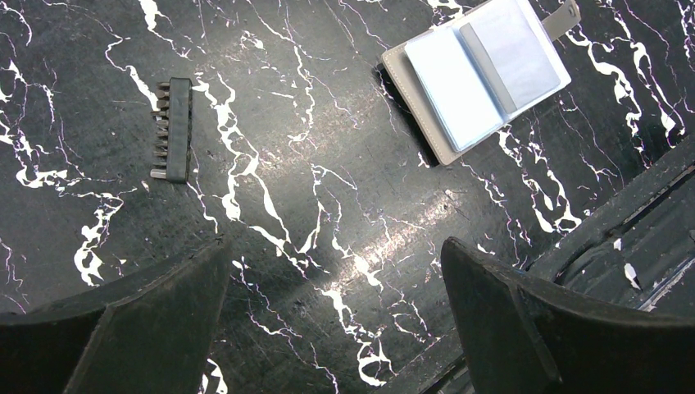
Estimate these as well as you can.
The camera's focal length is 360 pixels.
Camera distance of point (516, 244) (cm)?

31

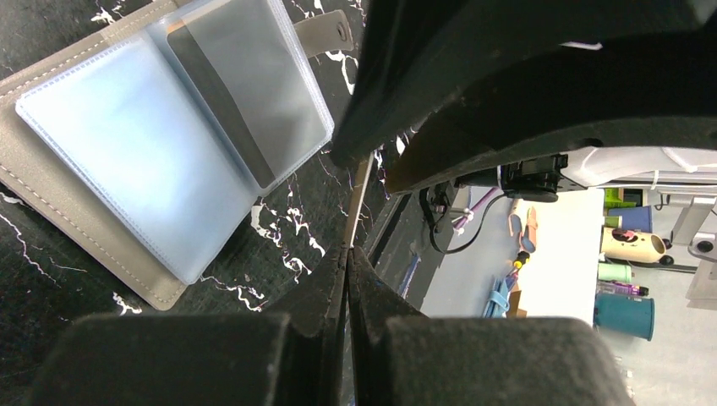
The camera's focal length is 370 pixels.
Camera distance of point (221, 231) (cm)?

18

